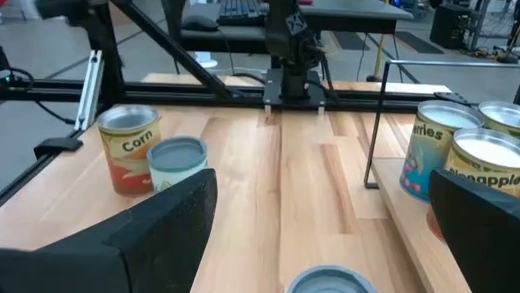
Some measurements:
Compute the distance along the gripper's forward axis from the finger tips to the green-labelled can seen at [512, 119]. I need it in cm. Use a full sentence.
The green-labelled can seen at [512, 119] lies ahead of the gripper tips, along the gripper axis, by 22.5 cm.
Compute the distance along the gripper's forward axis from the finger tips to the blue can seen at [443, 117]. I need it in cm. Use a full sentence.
The blue can seen at [443, 117] lies ahead of the gripper tips, along the gripper axis, by 22.1 cm.
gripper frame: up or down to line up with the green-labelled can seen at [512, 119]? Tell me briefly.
It's down.
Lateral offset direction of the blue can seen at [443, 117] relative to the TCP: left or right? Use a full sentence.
To line up with the blue can seen at [443, 117], the gripper must shift right.
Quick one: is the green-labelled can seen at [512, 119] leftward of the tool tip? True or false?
false
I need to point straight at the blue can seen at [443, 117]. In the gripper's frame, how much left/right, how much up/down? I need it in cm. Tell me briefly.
Shift 14.0 cm to the right and 5.6 cm down.
